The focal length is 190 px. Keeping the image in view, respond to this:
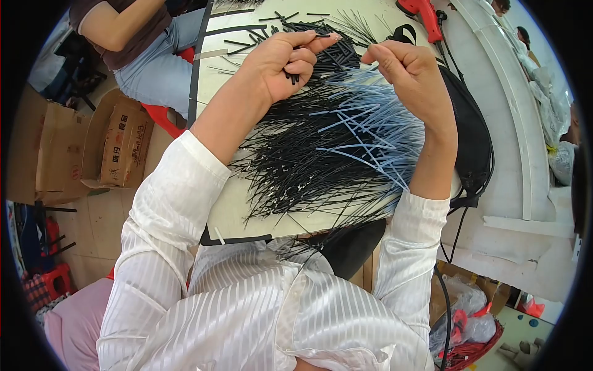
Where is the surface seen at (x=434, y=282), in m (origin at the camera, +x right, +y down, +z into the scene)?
(0.766, 0.515, 0.763)

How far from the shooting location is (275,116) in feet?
0.776

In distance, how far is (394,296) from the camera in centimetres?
21.0

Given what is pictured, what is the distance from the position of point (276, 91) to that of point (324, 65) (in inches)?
5.14

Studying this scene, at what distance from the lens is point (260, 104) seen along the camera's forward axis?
0.590 ft

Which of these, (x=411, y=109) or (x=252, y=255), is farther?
(x=252, y=255)

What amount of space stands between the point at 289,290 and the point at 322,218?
10.4 cm

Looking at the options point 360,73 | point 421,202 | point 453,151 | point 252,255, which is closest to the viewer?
point 453,151

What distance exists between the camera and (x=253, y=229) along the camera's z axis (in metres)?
0.240

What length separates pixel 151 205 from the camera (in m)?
0.164

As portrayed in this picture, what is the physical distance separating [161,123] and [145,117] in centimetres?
40.9

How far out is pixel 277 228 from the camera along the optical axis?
0.806 feet

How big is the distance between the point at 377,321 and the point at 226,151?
0.260 meters

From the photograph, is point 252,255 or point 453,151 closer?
point 453,151

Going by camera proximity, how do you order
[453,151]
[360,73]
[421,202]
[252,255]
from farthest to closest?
[252,255] > [360,73] > [421,202] > [453,151]

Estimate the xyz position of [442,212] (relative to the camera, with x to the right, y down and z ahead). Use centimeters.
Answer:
(19.7, 3.0, 20.0)

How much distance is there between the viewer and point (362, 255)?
1.648ft

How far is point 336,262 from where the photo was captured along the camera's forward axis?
485mm

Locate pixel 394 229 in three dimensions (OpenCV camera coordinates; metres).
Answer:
(0.156, 0.063, 0.273)

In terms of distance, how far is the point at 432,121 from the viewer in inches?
5.67

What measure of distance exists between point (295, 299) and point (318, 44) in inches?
12.45

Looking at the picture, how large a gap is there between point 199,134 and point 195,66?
168 mm

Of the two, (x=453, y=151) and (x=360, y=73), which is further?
(x=360, y=73)
